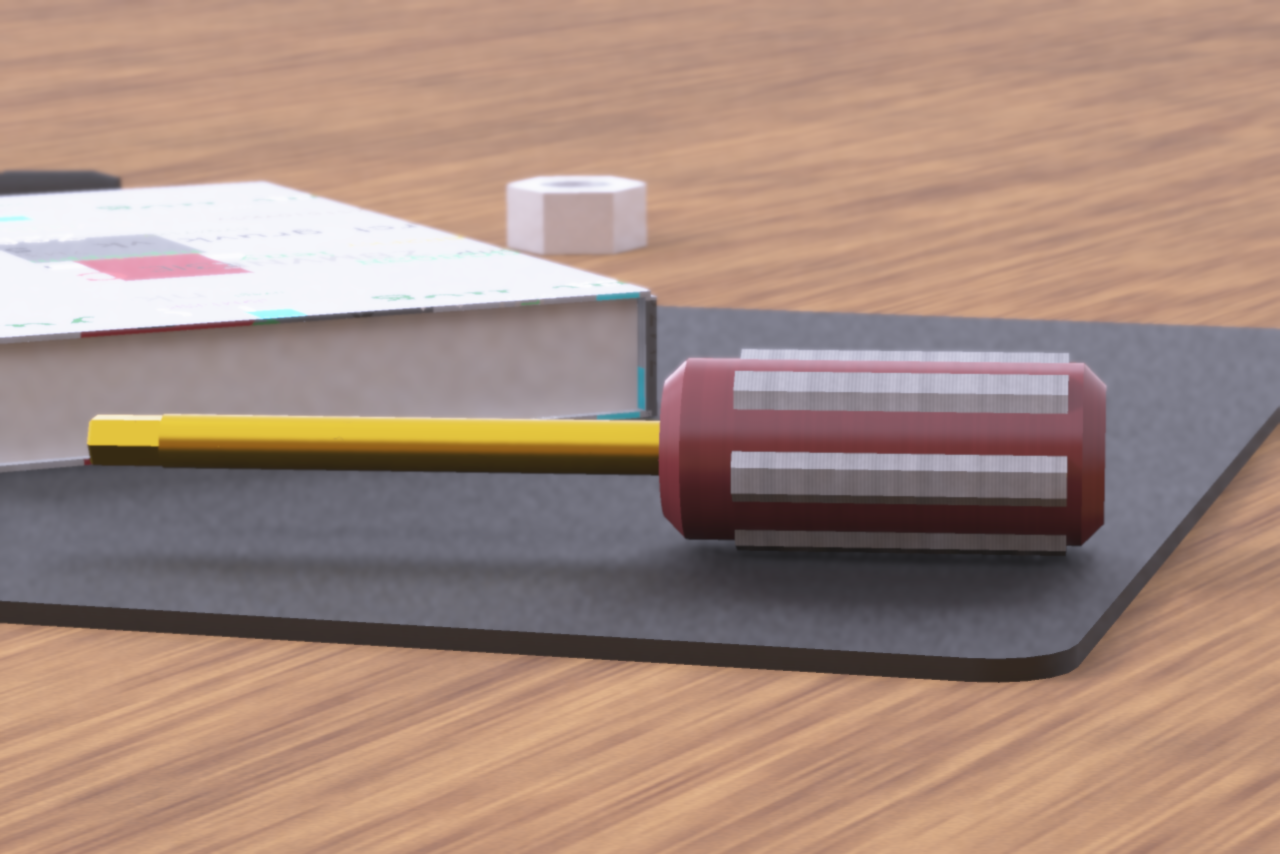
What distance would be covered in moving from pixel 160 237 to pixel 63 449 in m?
0.112

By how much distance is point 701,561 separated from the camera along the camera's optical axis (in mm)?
566

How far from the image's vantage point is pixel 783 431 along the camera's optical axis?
561mm

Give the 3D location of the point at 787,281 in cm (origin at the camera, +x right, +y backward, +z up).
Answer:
(3.0, -85.6, 2.9)

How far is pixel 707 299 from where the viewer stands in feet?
2.726

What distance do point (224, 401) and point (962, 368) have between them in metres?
0.135

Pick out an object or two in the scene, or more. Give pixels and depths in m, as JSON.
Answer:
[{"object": "screwdriver", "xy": [751, 449], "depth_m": 0.561}]

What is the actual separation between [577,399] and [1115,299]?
186mm

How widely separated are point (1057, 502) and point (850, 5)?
1.063 meters

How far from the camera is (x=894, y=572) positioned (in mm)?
558

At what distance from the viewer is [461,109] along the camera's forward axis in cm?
121.2

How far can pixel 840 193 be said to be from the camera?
1.005m

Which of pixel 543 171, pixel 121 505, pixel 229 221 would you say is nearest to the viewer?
pixel 121 505

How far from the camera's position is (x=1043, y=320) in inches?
30.75

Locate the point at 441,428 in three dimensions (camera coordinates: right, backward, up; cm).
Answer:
(-2.7, -57.5, 0.0)

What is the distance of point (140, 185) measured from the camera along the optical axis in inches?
40.47

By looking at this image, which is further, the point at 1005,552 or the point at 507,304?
the point at 507,304

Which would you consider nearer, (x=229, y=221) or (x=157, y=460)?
(x=157, y=460)
